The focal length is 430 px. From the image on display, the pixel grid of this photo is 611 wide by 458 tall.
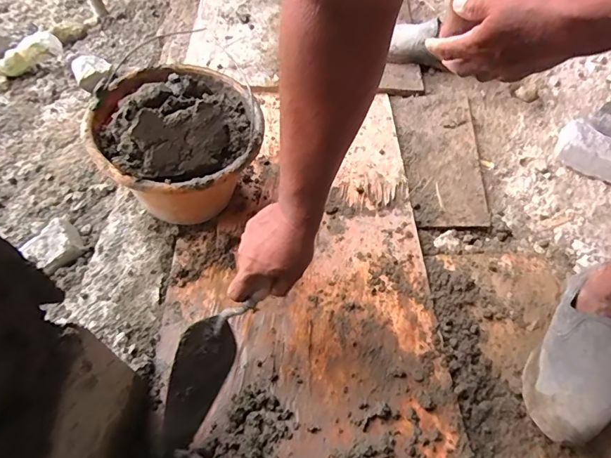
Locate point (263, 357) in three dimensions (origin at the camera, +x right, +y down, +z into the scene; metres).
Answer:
(-0.057, 0.172, 0.575)

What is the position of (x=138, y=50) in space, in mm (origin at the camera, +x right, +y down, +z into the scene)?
(-398, -424, 1013)

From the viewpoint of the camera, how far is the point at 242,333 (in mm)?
604

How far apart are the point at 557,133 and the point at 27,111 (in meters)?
1.119

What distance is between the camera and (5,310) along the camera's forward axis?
310mm

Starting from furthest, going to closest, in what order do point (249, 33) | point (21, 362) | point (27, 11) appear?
point (27, 11) → point (249, 33) → point (21, 362)

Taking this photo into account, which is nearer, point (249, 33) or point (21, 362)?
point (21, 362)

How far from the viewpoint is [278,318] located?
61.3 cm

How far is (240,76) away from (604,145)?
0.677 m

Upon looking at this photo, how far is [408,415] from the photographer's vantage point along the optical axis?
0.529 meters

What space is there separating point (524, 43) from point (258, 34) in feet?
2.266

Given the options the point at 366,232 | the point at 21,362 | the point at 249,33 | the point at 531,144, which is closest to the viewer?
the point at 21,362

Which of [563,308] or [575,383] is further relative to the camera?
[563,308]

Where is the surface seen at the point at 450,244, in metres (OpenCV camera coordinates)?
(0.235, 0.026, 0.702)

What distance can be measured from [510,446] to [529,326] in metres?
0.168

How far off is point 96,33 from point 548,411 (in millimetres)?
1225

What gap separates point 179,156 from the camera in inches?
22.18

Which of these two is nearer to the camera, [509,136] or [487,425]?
[487,425]

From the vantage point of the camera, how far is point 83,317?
2.034 ft

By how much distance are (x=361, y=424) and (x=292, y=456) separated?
9.0 centimetres

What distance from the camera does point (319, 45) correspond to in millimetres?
348

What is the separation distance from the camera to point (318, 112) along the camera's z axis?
0.389m

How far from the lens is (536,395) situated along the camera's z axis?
0.518 meters
